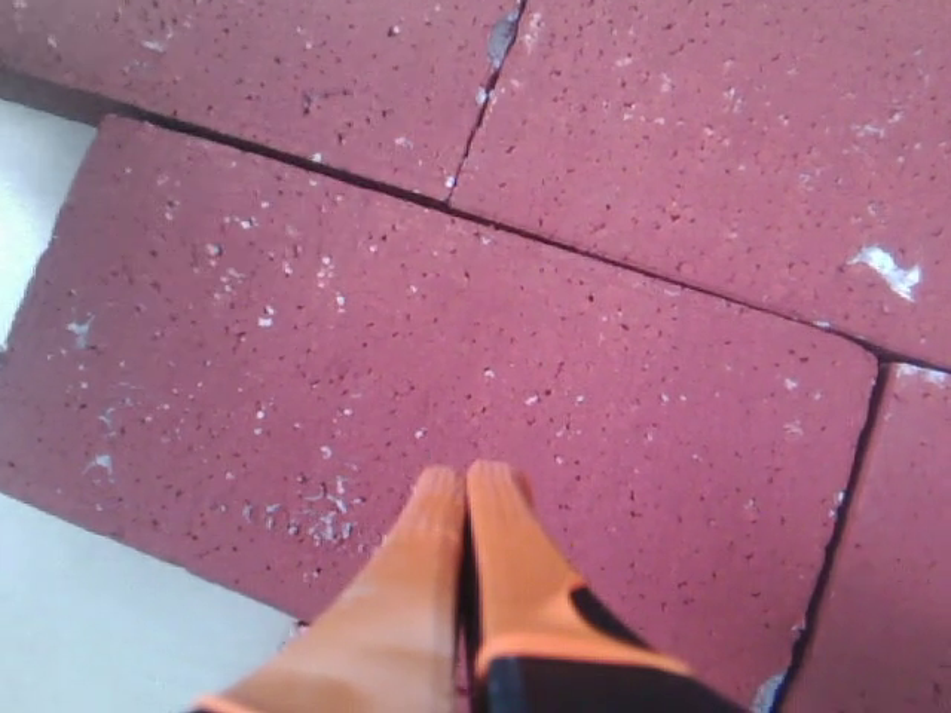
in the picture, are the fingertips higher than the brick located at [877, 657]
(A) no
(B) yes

(B)

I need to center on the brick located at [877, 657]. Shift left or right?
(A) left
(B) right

(B)

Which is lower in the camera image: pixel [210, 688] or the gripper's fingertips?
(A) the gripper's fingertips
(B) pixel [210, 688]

(B)

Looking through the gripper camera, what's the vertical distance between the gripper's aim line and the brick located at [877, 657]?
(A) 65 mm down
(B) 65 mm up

(A)

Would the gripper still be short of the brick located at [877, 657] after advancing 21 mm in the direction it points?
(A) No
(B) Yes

(B)

